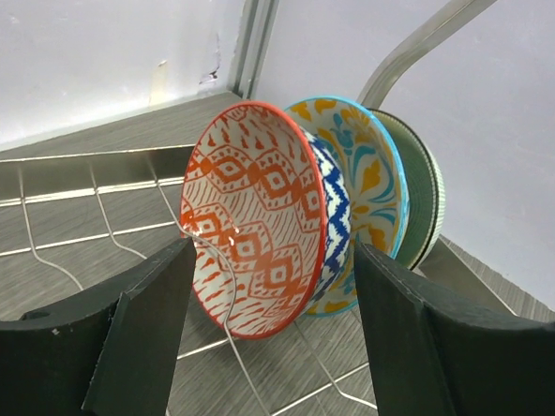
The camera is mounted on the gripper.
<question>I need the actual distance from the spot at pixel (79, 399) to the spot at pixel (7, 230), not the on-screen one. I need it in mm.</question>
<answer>232mm</answer>
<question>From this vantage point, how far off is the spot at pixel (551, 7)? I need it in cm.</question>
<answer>30.8cm</answer>
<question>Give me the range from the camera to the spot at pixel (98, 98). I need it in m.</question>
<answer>0.371m</answer>
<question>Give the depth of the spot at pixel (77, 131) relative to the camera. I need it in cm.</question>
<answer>34.0cm</answer>
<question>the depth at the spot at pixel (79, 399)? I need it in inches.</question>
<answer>2.6in</answer>
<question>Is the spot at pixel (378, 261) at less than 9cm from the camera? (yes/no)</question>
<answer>No</answer>
